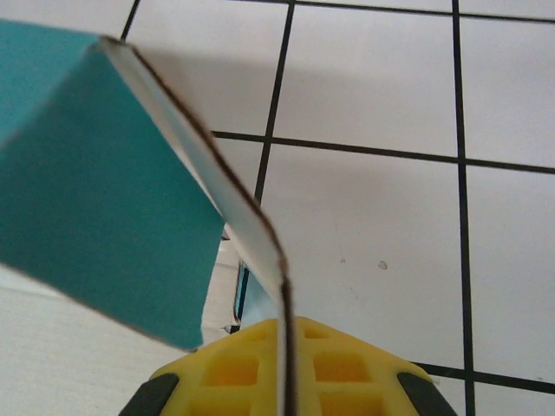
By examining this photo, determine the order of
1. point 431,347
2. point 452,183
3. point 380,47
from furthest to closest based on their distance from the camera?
point 380,47 > point 452,183 > point 431,347

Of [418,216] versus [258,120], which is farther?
[258,120]

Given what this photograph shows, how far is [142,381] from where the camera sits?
0.473 feet

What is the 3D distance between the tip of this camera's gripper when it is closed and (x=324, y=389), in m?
0.035

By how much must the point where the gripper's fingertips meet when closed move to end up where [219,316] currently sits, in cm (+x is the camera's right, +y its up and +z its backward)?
(-2.8, -1.2, -5.9)

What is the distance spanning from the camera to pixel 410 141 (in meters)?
0.178

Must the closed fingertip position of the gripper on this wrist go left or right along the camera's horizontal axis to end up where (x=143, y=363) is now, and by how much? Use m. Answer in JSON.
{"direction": "left", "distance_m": 0.060}

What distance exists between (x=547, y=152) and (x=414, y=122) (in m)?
0.068

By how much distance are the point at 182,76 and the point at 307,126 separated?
0.260 ft

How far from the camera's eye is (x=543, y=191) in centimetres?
16.6

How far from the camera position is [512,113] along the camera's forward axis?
18.1 cm

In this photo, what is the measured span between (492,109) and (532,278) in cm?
9.0

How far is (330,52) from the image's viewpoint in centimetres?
19.9

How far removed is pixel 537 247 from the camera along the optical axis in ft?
0.515

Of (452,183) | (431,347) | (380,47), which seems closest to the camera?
(431,347)

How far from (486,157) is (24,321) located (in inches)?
9.27

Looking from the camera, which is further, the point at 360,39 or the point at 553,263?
the point at 360,39

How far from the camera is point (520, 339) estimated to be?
0.145 meters

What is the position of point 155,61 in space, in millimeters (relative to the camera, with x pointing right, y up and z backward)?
(-72, 89, -202)

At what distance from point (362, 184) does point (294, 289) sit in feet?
0.204

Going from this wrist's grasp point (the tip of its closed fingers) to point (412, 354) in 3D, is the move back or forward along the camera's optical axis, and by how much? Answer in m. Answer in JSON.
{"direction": "forward", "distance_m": 0.051}

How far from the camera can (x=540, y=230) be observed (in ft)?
0.524

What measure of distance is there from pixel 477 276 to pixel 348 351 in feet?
0.369

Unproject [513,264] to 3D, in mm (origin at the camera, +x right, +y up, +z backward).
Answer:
(108, -24, -155)

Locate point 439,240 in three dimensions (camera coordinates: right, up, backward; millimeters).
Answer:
(76, -14, -160)

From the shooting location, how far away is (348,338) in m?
0.077

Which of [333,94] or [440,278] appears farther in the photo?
[333,94]
